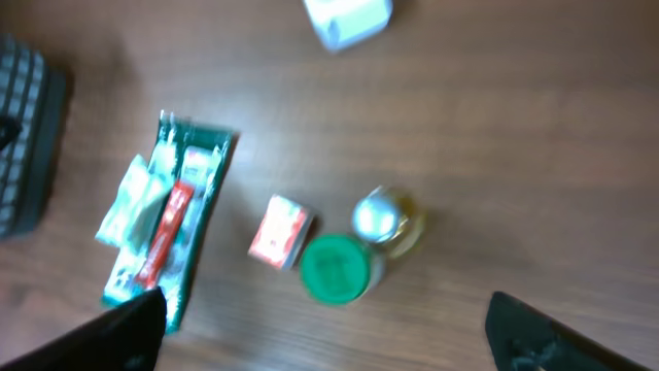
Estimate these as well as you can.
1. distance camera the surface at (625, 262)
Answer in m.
It's about 0.302 metres away.
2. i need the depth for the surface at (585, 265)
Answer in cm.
It's 31.2 centimetres away.
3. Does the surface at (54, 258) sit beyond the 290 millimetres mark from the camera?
Yes.
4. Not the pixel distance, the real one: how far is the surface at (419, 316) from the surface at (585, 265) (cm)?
It comes to 16.4 centimetres.
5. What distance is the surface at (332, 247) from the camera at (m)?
Roughly 0.313 metres.
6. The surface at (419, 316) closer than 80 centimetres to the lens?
Yes.
